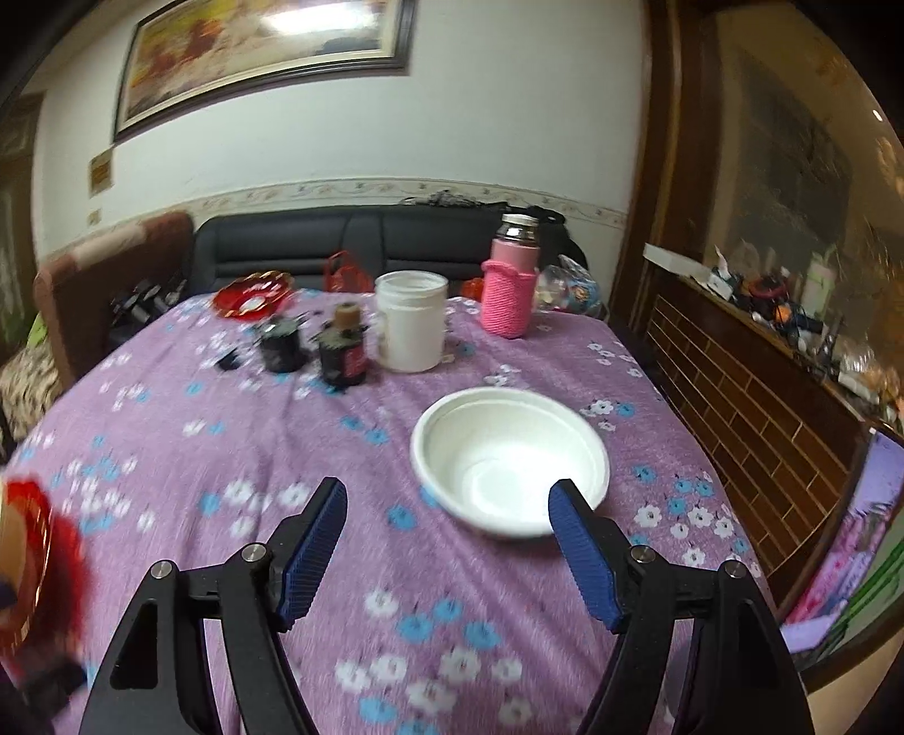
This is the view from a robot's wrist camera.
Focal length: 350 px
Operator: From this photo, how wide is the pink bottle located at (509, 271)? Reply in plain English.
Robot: That'd be about 77 mm.
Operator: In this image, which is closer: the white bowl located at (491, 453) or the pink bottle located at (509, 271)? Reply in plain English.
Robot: The white bowl, by the look of it.
